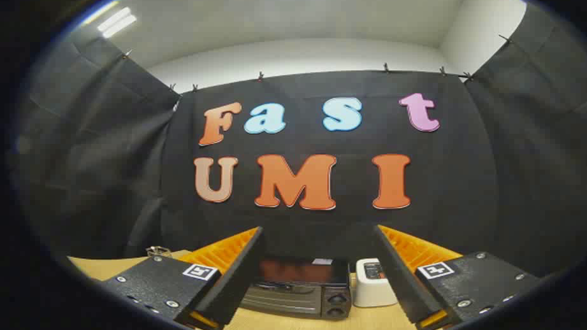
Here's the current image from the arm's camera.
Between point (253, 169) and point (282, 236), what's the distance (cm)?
37.5
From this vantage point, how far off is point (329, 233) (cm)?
84.1
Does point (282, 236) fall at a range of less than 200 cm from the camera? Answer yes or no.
Yes.
